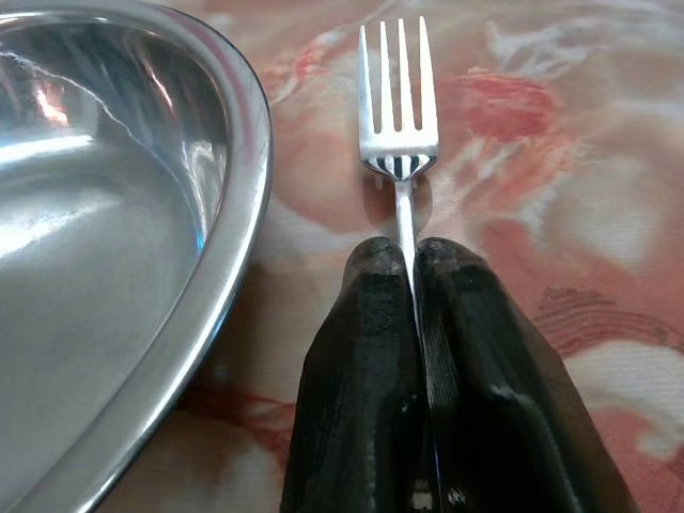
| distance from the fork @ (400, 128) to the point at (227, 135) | 6.5cm |
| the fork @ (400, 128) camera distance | 13.6cm |
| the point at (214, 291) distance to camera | 6.6cm |
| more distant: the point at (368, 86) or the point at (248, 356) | the point at (368, 86) |
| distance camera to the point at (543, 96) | 15.9cm |
